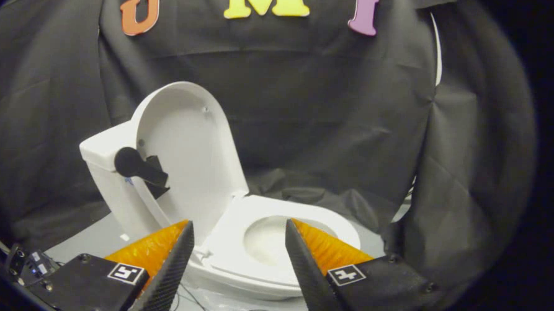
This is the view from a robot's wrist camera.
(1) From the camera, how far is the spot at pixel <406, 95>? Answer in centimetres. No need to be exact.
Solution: Estimated at 73 centimetres.
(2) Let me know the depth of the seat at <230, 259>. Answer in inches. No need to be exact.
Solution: It's 15 inches away.
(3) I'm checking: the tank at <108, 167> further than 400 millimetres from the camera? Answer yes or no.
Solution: No.
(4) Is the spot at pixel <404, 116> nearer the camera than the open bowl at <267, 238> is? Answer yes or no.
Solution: No.
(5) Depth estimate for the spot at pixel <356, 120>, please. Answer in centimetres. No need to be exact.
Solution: Close to 93 centimetres.
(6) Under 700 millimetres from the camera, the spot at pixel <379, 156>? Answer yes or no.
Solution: No.
